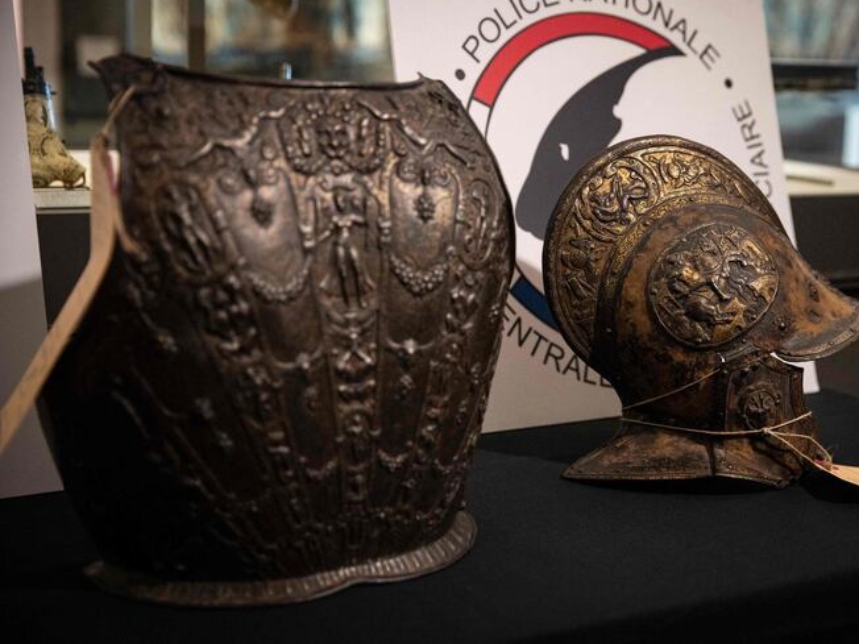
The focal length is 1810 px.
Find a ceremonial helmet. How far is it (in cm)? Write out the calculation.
Position in the image: (691, 315)
Opposite edges: (619, 144), (770, 483)
Apparent span = sqrt((770 - 619)**2 + (483 - 144)**2) = 371 px
True span ~ 30.3 cm
Distance = focal length * true span / apparent span = 1810 * 30.3 / 371 = 147.8 cm
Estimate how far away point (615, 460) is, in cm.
148.8
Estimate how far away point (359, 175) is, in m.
1.239
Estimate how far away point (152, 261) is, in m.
1.205
